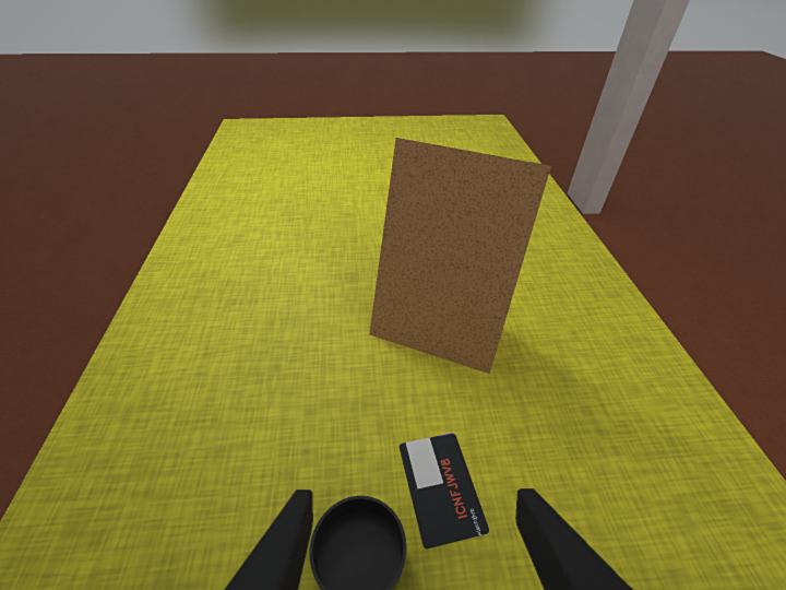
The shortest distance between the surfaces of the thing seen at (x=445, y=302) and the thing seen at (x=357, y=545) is 7 inches.
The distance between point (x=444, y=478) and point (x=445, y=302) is 6 inches.
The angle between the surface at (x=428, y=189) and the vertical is 19 deg.
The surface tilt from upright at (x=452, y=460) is 90 deg.
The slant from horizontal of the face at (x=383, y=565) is 0 deg.
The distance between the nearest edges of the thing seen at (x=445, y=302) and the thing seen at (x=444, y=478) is 3 inches.
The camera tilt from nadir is 47 deg.
